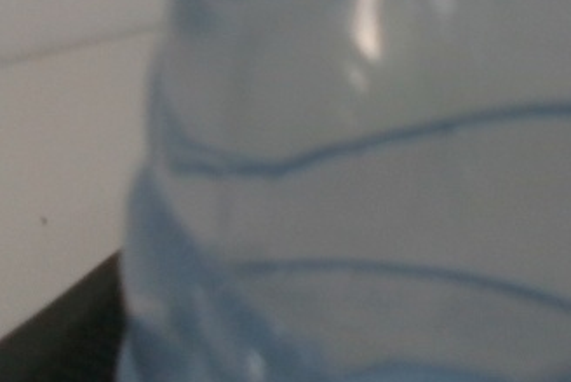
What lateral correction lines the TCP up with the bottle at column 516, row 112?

right 0.045 metres

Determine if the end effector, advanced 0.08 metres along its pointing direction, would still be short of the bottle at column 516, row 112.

yes

